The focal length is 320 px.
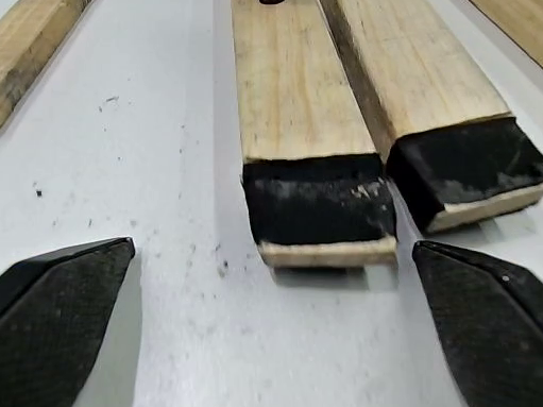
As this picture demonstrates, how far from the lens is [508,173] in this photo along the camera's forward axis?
91 millimetres

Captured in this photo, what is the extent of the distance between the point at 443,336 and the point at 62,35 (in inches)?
8.58

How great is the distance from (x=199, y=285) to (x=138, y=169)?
5.5 centimetres

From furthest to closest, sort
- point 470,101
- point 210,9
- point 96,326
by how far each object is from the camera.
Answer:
1. point 210,9
2. point 470,101
3. point 96,326

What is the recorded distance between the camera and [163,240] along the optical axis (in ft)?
0.352

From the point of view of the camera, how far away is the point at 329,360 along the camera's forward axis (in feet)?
0.273

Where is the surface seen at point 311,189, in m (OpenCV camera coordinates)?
(0.011, -0.004, 0.090)

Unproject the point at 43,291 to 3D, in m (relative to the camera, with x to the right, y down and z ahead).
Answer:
(-0.045, 0.017, 0.064)

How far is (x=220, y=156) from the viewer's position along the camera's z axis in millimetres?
129

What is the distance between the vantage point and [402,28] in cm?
13.4

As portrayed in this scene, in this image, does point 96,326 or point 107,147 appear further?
point 107,147

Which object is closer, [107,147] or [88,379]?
[88,379]

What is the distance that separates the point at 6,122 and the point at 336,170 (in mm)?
140

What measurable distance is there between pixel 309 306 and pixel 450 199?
4.9 centimetres

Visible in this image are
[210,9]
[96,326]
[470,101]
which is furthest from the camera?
[210,9]

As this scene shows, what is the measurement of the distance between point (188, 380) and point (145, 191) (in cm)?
6.8

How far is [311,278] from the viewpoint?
98mm

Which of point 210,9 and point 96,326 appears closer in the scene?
point 96,326

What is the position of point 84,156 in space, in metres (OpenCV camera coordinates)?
(-0.072, -0.018, 0.130)

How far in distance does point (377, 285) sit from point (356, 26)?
0.105 metres

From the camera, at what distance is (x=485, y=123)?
0.102 meters

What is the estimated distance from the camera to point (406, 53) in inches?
4.85

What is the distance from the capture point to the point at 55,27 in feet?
0.572
